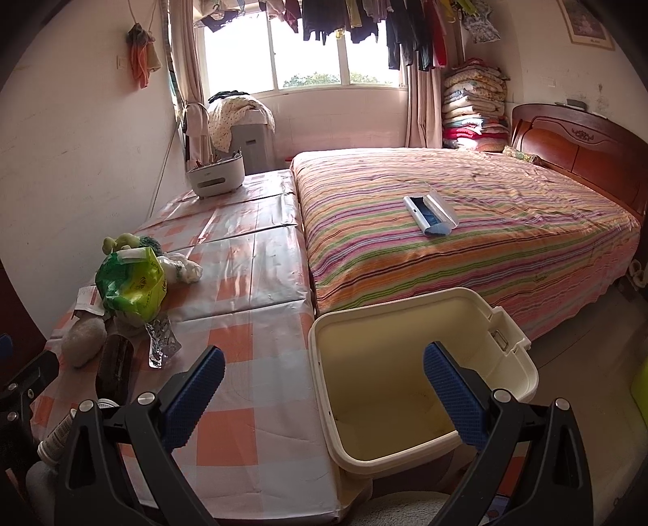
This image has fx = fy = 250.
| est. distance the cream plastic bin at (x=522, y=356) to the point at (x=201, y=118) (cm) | 193 |
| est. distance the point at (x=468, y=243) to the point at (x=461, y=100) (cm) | 248 |
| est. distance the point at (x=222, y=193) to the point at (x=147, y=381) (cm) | 77 |
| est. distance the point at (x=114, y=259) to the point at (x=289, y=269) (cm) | 28 |
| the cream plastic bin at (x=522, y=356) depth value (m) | 0.19 |
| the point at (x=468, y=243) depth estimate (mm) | 387 |
